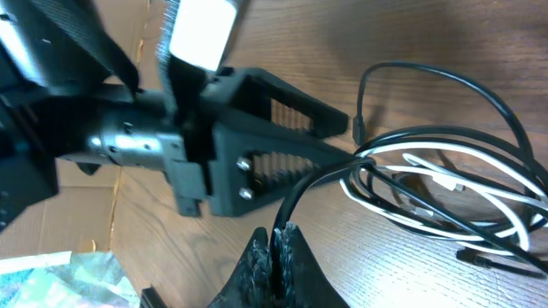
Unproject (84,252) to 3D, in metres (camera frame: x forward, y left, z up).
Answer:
(0.881, 0.591, -0.308)

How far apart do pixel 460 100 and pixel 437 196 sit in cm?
8.3

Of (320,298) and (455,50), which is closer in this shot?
(320,298)

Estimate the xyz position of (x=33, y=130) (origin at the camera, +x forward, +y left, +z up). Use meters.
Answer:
(0.171, 0.147, 0.014)

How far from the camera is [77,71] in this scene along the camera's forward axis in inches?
6.29

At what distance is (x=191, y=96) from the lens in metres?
0.16

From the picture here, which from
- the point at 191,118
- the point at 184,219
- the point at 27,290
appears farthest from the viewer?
the point at 27,290

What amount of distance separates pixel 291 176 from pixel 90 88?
0.13m

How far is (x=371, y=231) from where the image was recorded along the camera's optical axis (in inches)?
11.32

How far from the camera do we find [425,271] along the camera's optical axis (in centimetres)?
24.9

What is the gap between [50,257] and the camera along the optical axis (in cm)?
82.0

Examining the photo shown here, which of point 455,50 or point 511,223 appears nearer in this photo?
point 511,223

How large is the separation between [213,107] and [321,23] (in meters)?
0.26

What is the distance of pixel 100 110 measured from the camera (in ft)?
0.57

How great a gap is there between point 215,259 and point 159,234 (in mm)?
231

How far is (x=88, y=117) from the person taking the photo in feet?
0.57

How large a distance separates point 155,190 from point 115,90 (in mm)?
549

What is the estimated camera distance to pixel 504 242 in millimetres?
172

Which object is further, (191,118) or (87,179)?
(87,179)

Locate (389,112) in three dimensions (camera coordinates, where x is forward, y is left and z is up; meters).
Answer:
(0.284, -0.114, 0.041)

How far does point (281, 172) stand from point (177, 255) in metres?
0.49

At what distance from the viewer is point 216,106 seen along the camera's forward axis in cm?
15.8

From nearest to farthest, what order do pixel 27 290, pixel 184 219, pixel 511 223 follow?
pixel 511 223
pixel 184 219
pixel 27 290
